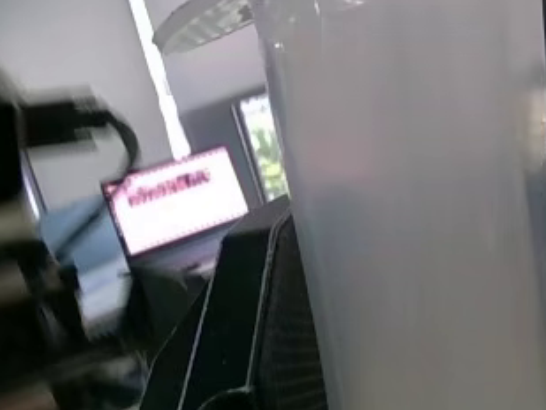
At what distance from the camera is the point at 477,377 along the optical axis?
80mm

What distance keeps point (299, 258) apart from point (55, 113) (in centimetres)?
17.4

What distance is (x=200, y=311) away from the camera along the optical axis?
0.073m

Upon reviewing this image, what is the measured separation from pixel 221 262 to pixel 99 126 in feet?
0.589

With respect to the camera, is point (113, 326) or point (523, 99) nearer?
point (523, 99)

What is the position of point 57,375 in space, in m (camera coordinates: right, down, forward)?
(-0.064, 0.051, 0.221)

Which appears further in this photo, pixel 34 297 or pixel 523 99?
pixel 34 297

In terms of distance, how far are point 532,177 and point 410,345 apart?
0.077ft

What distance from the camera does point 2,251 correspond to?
0.209 m

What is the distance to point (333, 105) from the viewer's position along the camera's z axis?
75 mm

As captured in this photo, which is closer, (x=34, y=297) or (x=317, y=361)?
(x=317, y=361)

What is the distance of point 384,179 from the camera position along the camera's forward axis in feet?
0.246

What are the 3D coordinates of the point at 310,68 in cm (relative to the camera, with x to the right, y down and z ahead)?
(0.4, -1.5, 7.5)

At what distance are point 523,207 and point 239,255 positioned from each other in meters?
0.032

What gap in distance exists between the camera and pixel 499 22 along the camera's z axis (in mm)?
73

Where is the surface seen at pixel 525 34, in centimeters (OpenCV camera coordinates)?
(2.8, -1.9, 7.4)

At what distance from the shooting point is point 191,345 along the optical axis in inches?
2.71

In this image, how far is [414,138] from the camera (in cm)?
7.3

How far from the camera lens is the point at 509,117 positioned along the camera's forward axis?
7.4cm

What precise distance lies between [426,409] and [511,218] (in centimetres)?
2.5
